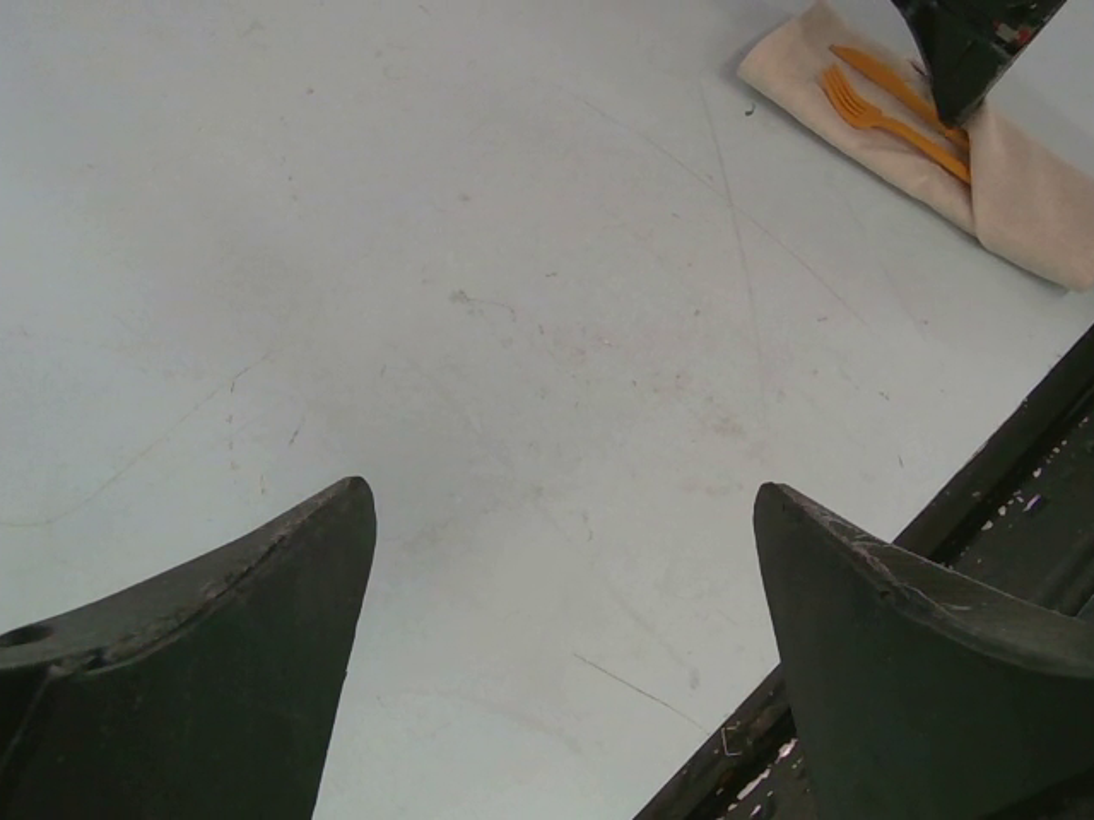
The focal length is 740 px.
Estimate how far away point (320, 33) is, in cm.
50.1
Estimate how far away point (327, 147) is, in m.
0.469
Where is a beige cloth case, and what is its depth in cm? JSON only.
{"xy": [1043, 214], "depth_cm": 44.7}
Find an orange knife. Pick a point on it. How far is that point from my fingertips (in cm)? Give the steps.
Where the fingertips would meet: at (558, 501), depth ≈ 14.9 cm
Orange knife: at (867, 64), depth ≈ 48.7 cm
Ahead = object depth - fingertip depth = 48.7 - 14.9 = 33.8 cm
Right of the fingertips ≈ 20.3 cm
Down from the fingertips ≈ -25.2 cm
Straight-line distance = √(ahead² + right² + down²) = √(33.8² + 20.3² + (-25.2)²) = 46.8 cm
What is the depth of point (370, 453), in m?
0.399
